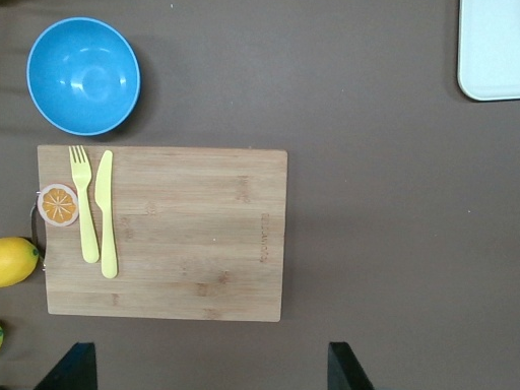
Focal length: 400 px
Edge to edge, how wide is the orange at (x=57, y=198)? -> around 5.3cm
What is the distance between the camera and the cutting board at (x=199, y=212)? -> around 52.4cm
